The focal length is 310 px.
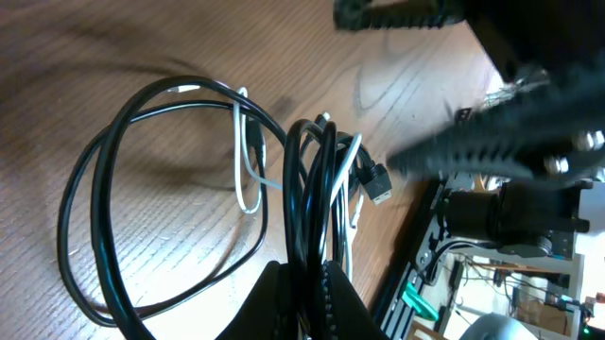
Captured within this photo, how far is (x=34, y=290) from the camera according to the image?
162 millimetres

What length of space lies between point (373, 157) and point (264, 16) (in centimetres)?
19.5

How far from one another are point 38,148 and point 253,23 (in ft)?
0.584

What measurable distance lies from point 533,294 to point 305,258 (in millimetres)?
2778

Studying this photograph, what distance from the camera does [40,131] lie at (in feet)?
0.540

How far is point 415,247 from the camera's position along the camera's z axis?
384mm

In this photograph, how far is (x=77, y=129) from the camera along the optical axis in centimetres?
17.6

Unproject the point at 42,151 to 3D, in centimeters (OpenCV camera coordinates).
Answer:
(-14.3, -1.0, 16.5)

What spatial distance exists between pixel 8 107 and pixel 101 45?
0.059 m

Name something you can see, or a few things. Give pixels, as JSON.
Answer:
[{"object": "cables", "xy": [304, 190]}]

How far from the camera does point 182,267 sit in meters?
0.215

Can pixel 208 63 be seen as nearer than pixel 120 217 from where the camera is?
No

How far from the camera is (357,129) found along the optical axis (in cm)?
34.8

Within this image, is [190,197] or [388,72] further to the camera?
[388,72]

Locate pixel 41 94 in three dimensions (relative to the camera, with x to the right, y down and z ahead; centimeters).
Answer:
(-14.3, -4.1, 16.5)

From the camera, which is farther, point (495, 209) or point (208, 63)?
point (495, 209)

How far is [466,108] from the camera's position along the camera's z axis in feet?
1.837

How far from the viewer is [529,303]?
2.168 meters
